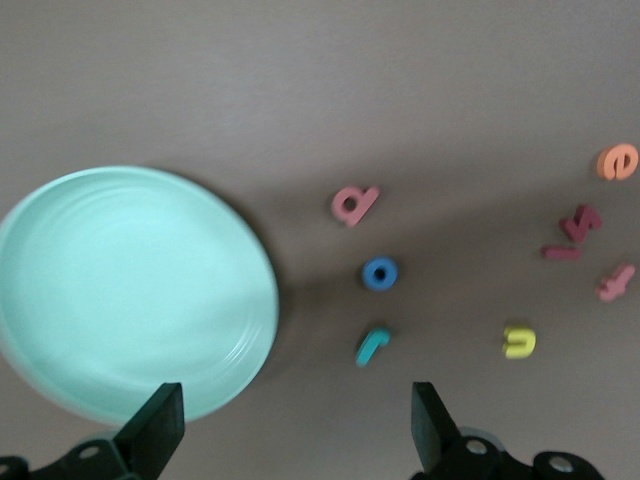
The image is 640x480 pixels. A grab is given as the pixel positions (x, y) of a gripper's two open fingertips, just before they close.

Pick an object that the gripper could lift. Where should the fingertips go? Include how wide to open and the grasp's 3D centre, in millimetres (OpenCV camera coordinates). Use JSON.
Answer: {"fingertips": [[328, 226], [388, 179]], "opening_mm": 55, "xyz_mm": [25, -30, 284]}

